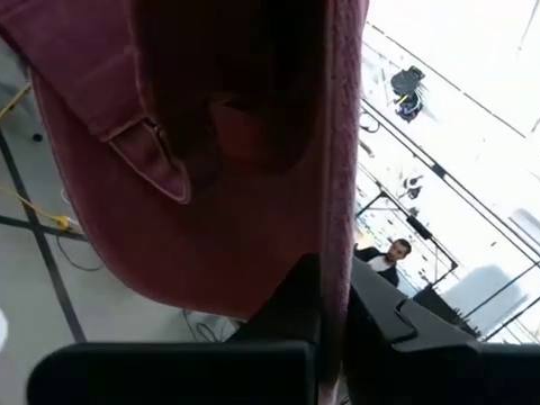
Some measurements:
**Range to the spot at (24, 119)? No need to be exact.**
3.0 m

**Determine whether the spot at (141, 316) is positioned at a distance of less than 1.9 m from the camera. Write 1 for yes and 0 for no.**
0

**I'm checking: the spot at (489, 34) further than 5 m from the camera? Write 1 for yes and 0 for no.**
0

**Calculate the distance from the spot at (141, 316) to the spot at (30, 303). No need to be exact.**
0.8 m

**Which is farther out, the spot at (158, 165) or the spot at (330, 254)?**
the spot at (158, 165)

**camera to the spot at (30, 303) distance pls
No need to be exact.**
1.8 m

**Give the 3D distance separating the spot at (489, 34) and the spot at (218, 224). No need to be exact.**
3.2 m

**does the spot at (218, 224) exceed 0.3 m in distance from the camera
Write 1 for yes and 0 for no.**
0

